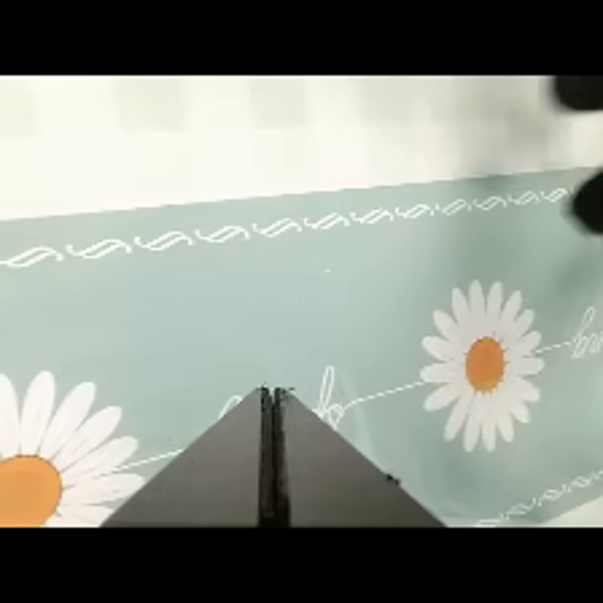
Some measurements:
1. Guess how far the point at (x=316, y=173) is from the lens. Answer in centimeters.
39 centimeters.
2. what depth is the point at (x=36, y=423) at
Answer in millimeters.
314 millimeters.
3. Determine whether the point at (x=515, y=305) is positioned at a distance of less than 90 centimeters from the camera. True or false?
True.
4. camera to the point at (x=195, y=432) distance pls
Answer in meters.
0.35 meters.
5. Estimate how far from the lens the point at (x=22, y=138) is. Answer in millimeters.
310 millimeters.
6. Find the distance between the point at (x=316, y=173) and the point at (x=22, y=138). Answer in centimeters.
16 centimeters.
